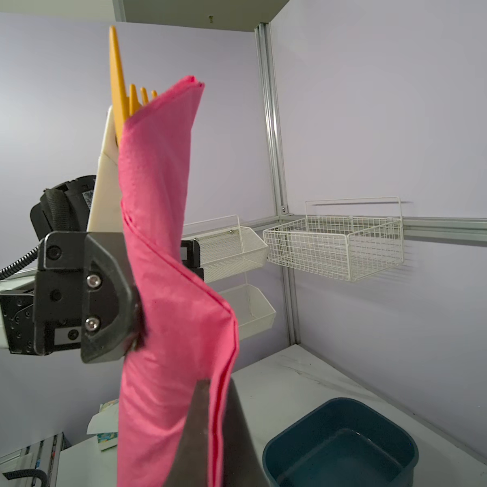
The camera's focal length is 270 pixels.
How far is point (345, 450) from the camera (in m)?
0.527
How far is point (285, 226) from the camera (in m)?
0.857
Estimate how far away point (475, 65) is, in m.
0.416
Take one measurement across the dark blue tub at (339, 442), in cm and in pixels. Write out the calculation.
Actual span: about 24.3 cm
Edge pixels: (268, 442), (415, 442)
Apparent span = 415 - 268 = 147 px
